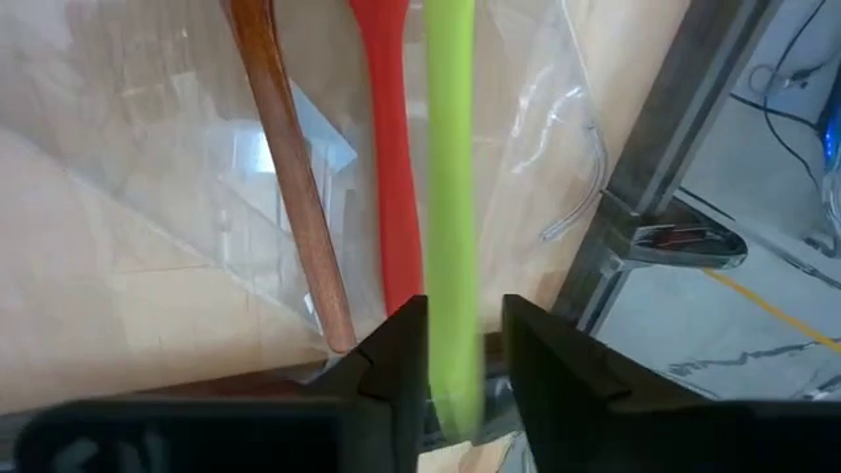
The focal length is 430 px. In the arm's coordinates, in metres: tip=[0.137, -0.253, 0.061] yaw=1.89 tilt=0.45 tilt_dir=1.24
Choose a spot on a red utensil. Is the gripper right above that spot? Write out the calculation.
Red utensil: at (388, 157)
Where the gripper would land: (395, 204)
Gap right in the picture ≈ -0.002 m
Gap up in the picture ≈ 0.017 m
Picture right, in the arm's axes = (cos(yaw), sin(yaw)) = (cos(1.89), sin(1.89)) = (-0.314, 0.949)
Picture up, in the arm's axes = (-sin(yaw), cos(yaw)) = (-0.949, -0.314)
Move = gap right × picture right + gap up × picture up = -0.002 × (-0.314, 0.949) + 0.017 × (-0.949, -0.314) = (-0.016, -0.007) m
New position = tip + move = (0.137, -0.253) + (-0.016, -0.007) = (0.121, -0.260) m
Distance to move = √((-0.016)² + (-0.007)²) = 0.017 m
Lined up (within 0.02 m)? 0.017 < 0.02, so yes
